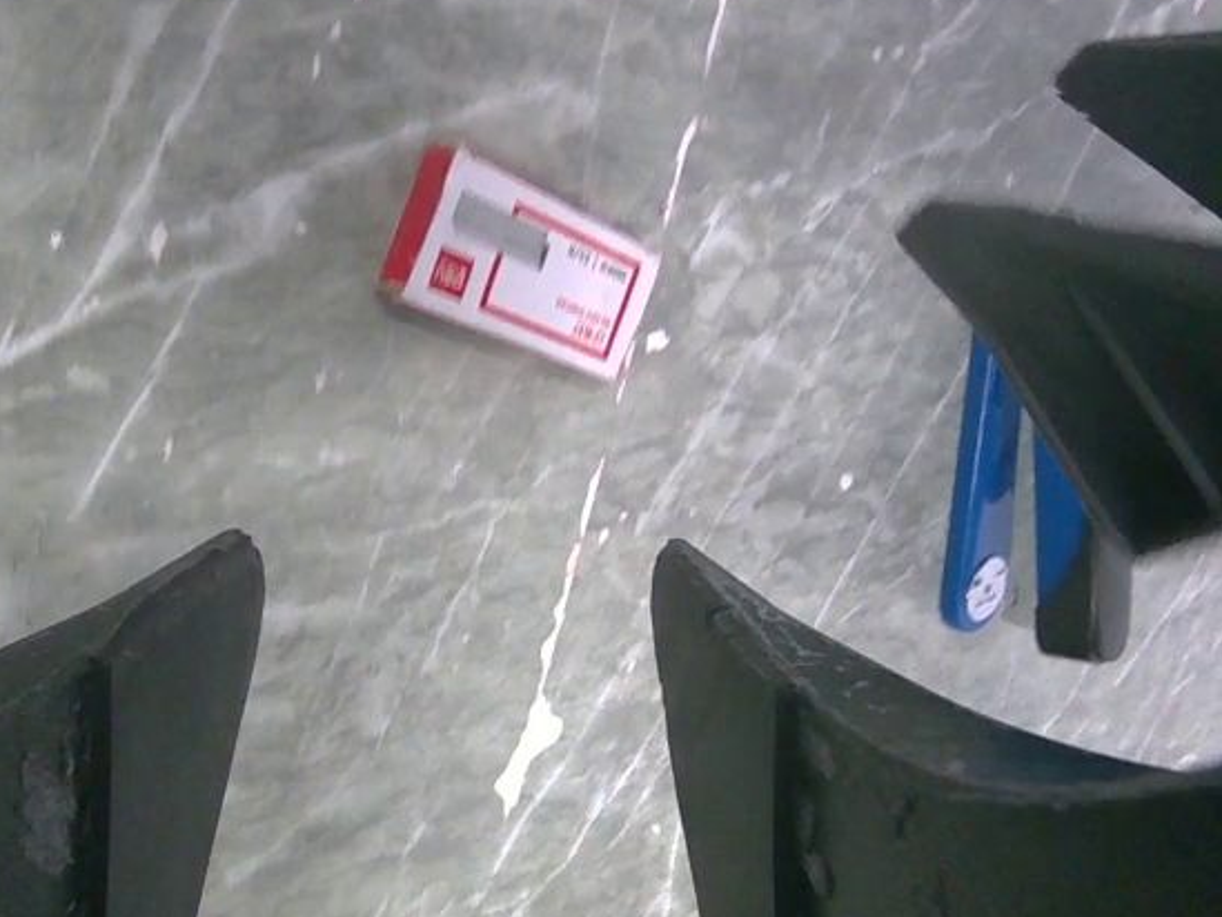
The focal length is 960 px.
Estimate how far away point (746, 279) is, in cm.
29.9
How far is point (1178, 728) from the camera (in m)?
0.595
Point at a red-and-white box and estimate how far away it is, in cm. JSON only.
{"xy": [510, 263], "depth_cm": 23.3}
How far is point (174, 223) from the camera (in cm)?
20.4
